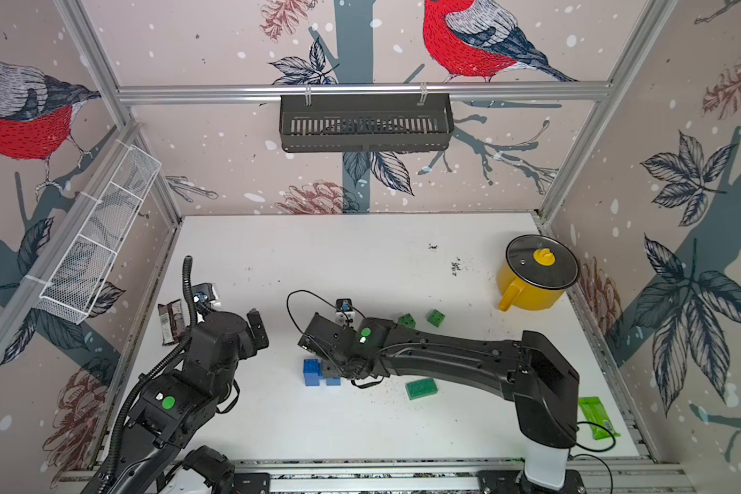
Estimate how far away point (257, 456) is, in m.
0.804
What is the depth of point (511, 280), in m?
0.937
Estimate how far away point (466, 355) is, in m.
0.507
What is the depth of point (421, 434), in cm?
82.6
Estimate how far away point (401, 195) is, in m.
1.228
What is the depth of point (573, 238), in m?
1.124
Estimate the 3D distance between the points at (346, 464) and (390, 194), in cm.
76.1
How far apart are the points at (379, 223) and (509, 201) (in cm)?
41.5
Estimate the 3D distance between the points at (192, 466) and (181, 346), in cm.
26.1
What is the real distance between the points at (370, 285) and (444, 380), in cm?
55.4
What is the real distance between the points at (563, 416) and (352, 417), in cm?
48.3
